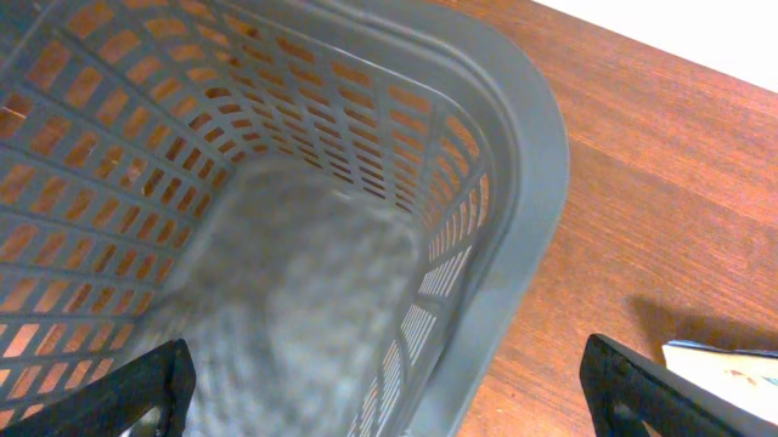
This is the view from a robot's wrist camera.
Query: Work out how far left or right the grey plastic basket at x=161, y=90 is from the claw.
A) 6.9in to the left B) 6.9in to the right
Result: A) 6.9in to the left
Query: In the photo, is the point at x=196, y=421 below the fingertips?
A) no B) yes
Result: B) yes
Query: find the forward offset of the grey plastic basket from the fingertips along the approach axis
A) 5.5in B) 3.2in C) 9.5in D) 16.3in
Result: C) 9.5in
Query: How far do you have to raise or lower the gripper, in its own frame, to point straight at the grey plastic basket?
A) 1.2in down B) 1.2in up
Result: B) 1.2in up
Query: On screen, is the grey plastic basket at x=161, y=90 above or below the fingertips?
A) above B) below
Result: A) above
